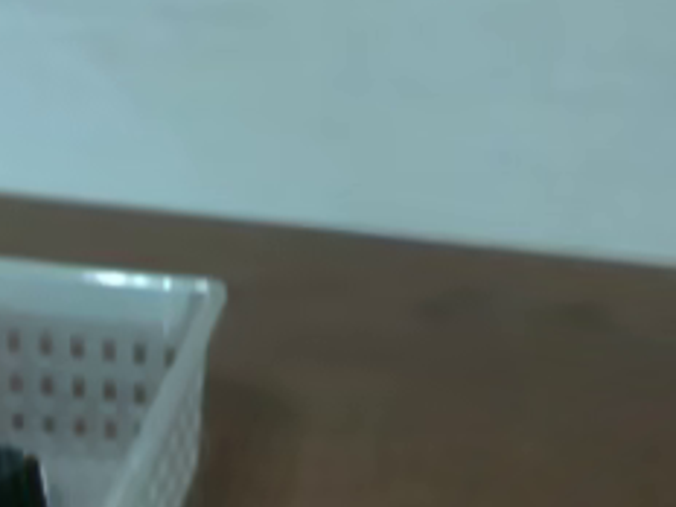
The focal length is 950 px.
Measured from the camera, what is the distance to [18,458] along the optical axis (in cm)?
9.9

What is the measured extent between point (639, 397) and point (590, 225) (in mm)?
166

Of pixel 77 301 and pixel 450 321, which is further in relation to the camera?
pixel 450 321

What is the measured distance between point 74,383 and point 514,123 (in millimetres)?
324

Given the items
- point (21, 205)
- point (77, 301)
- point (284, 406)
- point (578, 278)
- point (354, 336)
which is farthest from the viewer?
point (21, 205)

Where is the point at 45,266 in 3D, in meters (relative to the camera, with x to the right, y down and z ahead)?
(-0.118, 0.004, 0.414)

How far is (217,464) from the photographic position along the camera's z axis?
0.449m

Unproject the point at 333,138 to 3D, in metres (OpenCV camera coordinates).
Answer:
(-0.001, -0.077, 0.636)

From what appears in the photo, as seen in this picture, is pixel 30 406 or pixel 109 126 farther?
pixel 109 126

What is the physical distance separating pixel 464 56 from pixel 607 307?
0.606ft

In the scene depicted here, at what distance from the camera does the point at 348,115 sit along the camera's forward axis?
0.627 metres

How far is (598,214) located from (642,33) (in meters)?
0.128

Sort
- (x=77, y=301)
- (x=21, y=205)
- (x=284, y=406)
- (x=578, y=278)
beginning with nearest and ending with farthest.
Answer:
(x=77, y=301) → (x=284, y=406) → (x=578, y=278) → (x=21, y=205)

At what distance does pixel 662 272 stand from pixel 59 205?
41.5cm

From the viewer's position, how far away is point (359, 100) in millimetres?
622

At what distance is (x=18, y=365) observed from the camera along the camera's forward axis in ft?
1.413

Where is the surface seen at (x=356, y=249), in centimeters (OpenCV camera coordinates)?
(1.5, -0.4, 64.0)

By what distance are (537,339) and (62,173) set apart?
343 mm

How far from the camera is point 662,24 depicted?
56.9 cm

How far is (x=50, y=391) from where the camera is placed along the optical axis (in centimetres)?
43.4

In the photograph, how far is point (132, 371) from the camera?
425 millimetres

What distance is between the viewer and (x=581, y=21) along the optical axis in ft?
1.891

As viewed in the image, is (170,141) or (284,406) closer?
(284,406)
